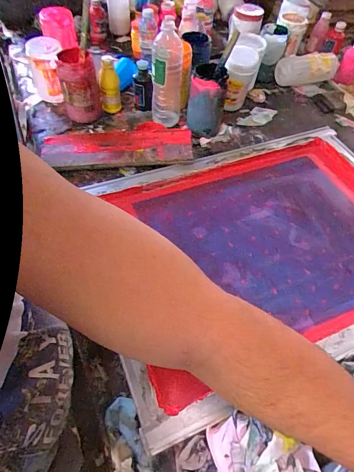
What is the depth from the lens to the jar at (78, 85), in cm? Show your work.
Edges: (70, 48), (89, 123)
Real span parallel to the image plane ≈ 20.8 cm
Apparent span = √((89 − 70)² + (123 − 48)²) = 77 px
Focal length ≈ 320 px
Distance = focal length × real span ÷ apparent span = 320 × 20.8 ÷ 77 = 86.4 cm
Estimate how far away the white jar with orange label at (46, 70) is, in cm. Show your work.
Edges: (43, 36), (46, 102)
Real span parallel to the image plane ≈ 19.0 cm
Apparent span = √((46 − 43)² + (102 − 36)²) = 66 px
Distance = focal length × real span ÷ apparent span = 320 × 19.0 ÷ 66 = 92.1 cm
